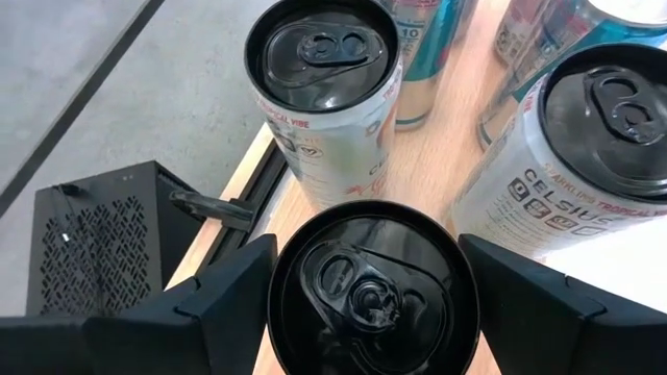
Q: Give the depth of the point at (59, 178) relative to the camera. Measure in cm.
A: 133.6
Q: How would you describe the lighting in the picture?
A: The scene is brightly lit, with shiny reflections on the black can tops.
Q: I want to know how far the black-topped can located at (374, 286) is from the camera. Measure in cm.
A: 8.6
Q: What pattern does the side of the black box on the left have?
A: It is covered in rows of small perforated holes.
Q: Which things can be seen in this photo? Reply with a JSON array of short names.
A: ["drink cans", "wooden surface", "black perforated box", "grey floor", "black gripper"]
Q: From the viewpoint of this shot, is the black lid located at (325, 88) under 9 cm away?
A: no
